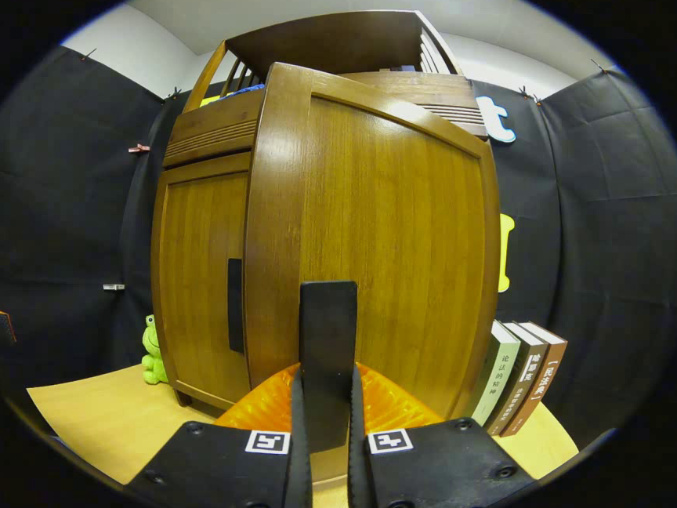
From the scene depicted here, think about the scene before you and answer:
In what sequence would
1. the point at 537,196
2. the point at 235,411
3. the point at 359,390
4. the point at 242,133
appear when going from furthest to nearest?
the point at 537,196
the point at 242,133
the point at 359,390
the point at 235,411

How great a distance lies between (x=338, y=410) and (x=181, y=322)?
1.261ft

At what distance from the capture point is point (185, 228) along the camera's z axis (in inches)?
14.65

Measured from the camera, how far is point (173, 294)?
0.38 metres

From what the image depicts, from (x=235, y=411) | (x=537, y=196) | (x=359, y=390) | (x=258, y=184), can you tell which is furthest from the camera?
(x=537, y=196)

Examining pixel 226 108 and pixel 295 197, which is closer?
pixel 295 197

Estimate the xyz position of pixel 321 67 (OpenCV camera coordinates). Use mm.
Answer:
(-46, -731, 640)

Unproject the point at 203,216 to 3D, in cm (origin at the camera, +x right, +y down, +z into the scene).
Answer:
(-22.0, -6.9, 36.4)

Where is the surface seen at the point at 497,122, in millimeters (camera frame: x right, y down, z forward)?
(650, -594, 736)

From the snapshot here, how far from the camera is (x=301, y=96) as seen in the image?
143mm

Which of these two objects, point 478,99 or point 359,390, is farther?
point 478,99

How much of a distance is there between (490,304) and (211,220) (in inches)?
16.43

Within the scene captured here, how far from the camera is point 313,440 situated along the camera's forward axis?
11.8 centimetres

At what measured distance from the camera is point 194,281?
0.37 meters

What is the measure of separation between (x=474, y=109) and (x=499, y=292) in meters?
0.77

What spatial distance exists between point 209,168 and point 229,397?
1.531ft

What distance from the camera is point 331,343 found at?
0.12 m

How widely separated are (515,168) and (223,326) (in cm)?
108.0

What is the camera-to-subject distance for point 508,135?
2.404ft

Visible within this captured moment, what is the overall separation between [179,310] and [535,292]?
3.668 ft

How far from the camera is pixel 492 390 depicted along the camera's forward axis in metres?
0.36

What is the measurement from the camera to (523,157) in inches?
28.90

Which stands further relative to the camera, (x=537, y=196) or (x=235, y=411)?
(x=537, y=196)
